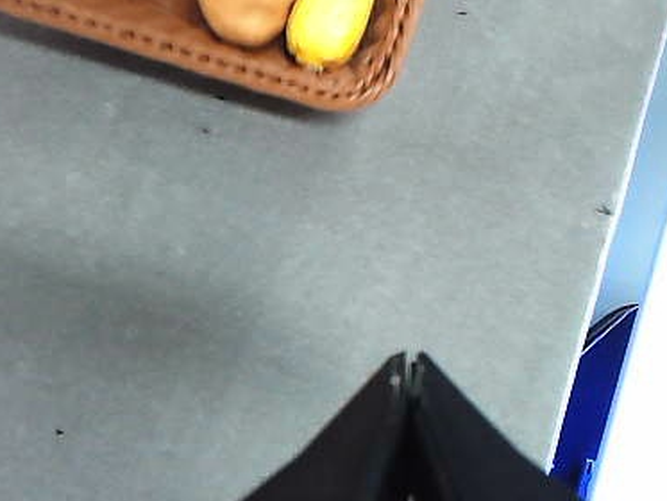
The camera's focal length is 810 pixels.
Prompt: Estimate the distance that separates the spot at (322, 79) and the spot at (458, 95). (in inches) Round it.
Response: 4 inches

Prompt: Estimate the distance that separates the spot at (199, 167) and the spot at (304, 358). (in inches) Round it.
Response: 5 inches

Prompt: Estimate the distance that separates the spot at (487, 394) and the spot at (93, 135). (in inches) Round it.
Response: 11 inches

Prompt: Estimate depth: the spot at (322, 79). (in inches) Round it.
Response: 17 inches

Prompt: The spot at (458, 95) — depth? (in inches) Round it.
Response: 20 inches

Prompt: is the camera less than 11 inches away from the spot at (199, 167)
Answer yes or no.
Response: no

